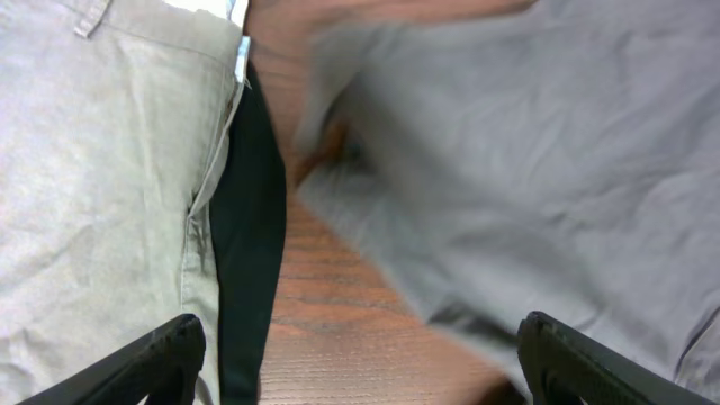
Q1. Say someone nudges the grey cloth at (521, 190) straight toward the middle of the picture. Would it slide left or right?
A1. Left

Q2. If the arm reached for the image centre instead of the grey cloth at (521, 190), which way would it be off from the grey cloth at (521, 190), right or left?
A2. Left

Q3. Suppose the picture is rotated 270 degrees clockwise. Is the grey fabric at (120, 91) then in the bottom or top half?
A3. Bottom

